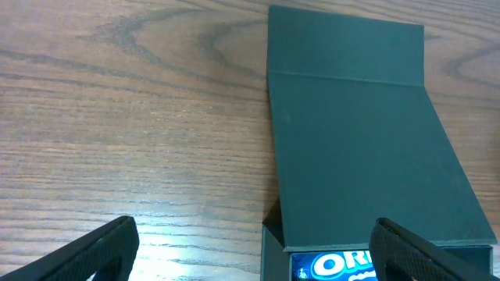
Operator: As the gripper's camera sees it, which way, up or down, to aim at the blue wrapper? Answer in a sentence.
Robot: In the camera picture, the jaws need to travel toward the blue wrapper by going down.
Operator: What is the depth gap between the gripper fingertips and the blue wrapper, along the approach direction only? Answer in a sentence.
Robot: To be level with the blue wrapper, the gripper must still advance 9.5 cm.
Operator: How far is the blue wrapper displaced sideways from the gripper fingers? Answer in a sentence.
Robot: In the left-right direction, the blue wrapper is displaced from the claw by 7.8 cm to the right.
